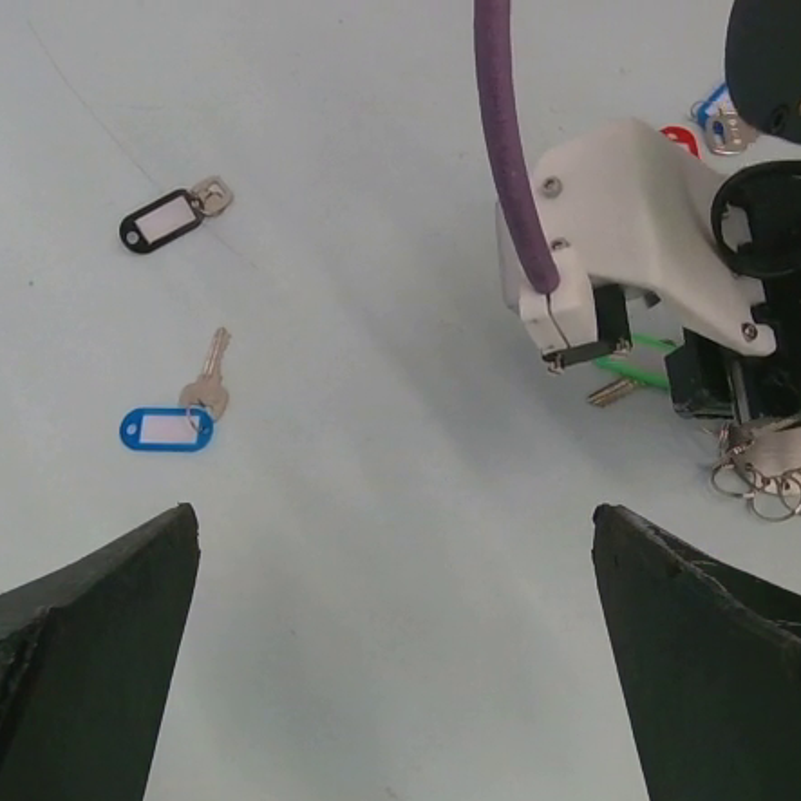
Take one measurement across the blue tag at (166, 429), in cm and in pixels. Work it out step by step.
Real span ≈ 4.8 cm
Edge pixels: (120, 429), (212, 429)
Span in pixels = 212 − 120 = 92 px
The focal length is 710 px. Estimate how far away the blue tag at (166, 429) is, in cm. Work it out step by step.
Depth = focal length × real span / span in pixels = 710 × 4.8 / 92 = 37.0 cm
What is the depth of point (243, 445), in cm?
34.7
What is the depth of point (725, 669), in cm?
8.9
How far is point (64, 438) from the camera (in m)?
0.36
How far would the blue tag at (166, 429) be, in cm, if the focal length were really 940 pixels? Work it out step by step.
Depth = focal length × real span / span in pixels = 940 × 4.8 / 92 = 49.0 cm
